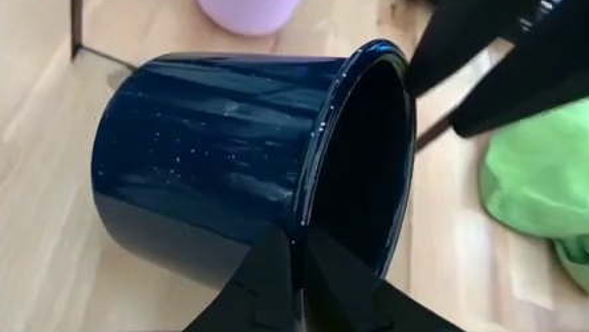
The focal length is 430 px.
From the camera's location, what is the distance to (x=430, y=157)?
0.374 metres

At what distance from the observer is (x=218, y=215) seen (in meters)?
0.118

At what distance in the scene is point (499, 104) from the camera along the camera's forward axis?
5.32 inches

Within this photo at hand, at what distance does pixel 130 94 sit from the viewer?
0.148 metres

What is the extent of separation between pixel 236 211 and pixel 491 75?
0.094m

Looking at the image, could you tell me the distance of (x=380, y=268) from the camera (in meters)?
0.175

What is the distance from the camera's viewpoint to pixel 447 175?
373 millimetres

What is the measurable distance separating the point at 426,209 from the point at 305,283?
0.276 metres

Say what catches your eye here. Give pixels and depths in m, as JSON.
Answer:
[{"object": "black mug", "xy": [227, 167], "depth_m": 0.117}]

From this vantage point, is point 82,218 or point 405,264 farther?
point 405,264

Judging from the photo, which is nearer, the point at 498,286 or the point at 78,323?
the point at 78,323

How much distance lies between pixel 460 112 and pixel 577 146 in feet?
1.024

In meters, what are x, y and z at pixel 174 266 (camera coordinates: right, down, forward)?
(-0.041, 0.034, 0.143)

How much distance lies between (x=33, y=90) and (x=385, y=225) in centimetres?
22.5

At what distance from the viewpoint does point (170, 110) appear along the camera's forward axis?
0.136 meters

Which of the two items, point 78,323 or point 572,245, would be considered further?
point 572,245

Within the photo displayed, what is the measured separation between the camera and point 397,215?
182mm

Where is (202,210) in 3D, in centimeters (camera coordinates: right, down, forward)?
(-2.7, 1.3, 12.1)
